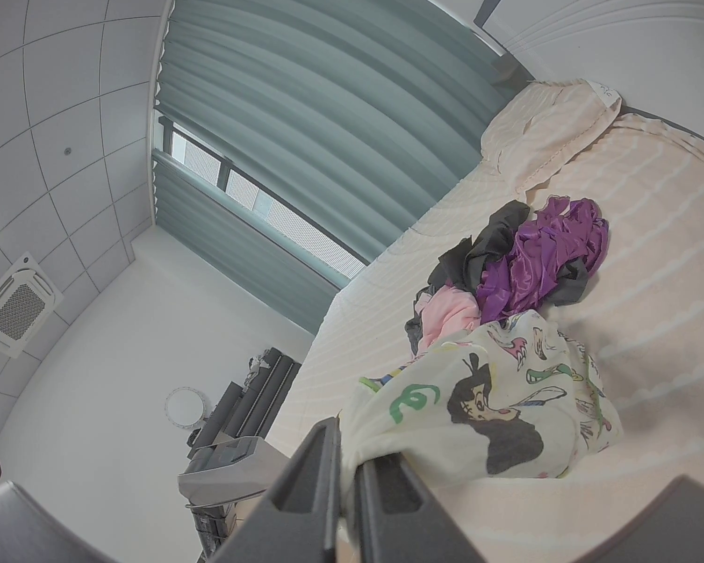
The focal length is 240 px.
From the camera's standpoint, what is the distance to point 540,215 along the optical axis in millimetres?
460

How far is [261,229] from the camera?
2.28 m

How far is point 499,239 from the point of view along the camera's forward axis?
0.48m

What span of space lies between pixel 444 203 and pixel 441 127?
0.54m

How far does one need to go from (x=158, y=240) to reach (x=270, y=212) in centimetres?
194.5

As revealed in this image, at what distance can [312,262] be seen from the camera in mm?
2356

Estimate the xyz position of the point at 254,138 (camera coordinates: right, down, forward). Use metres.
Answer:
(-0.742, -1.121, 1.641)

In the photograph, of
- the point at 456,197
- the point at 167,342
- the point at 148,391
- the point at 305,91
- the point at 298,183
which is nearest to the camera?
the point at 456,197

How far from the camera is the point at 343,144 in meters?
1.51

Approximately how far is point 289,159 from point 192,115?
1.02 metres

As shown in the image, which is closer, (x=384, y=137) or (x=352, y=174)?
(x=384, y=137)

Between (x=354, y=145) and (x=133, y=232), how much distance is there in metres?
3.03

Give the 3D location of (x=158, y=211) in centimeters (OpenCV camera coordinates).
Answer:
(-256.1, -97.5, 260.5)

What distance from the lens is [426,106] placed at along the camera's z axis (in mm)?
1220

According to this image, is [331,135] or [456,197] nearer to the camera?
[456,197]

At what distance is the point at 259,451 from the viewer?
264mm

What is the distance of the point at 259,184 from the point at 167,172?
1.25 metres

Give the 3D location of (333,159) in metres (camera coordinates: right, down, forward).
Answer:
(-0.127, -0.864, 1.610)

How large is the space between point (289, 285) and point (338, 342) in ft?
5.45

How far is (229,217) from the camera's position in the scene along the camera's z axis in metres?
2.30

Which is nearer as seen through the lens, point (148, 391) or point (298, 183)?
point (298, 183)

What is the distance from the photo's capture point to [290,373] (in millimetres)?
2901

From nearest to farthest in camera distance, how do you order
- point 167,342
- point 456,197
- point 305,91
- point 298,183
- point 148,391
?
point 456,197, point 305,91, point 298,183, point 148,391, point 167,342
